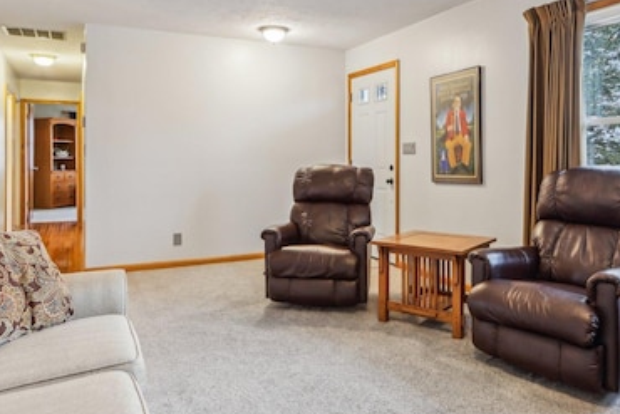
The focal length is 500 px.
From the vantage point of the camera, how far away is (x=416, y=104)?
4861mm

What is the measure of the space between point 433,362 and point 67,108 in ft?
34.2

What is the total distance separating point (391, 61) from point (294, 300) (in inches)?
111

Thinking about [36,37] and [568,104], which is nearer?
[568,104]

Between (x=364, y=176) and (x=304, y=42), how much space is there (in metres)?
2.16

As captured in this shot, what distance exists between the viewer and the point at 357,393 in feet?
8.20

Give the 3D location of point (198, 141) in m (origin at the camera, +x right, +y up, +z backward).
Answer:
(-1.19, 0.71, -5.37)

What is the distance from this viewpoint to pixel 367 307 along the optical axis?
383 centimetres

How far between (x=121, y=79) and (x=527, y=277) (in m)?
4.12

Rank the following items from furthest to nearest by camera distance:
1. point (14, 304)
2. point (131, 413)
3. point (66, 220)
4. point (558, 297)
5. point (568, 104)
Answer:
1. point (66, 220)
2. point (568, 104)
3. point (558, 297)
4. point (14, 304)
5. point (131, 413)

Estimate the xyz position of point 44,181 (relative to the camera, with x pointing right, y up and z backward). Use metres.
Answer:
(-5.40, 0.55, -10.44)

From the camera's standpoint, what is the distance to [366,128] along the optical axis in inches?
225

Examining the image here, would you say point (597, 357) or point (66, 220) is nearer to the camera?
point (597, 357)

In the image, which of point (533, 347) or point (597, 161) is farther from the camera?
point (597, 161)

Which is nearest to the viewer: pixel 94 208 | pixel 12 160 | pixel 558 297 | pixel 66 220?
pixel 558 297

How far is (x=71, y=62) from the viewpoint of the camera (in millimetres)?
6769

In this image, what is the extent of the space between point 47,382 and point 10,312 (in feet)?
1.58

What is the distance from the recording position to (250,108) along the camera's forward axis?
558 centimetres

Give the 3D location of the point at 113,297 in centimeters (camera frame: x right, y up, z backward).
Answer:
(-87, -39, -233)

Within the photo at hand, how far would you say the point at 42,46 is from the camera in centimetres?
588

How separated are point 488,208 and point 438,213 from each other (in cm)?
65

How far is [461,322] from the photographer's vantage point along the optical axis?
3192 mm

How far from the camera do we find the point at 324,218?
4.21 meters
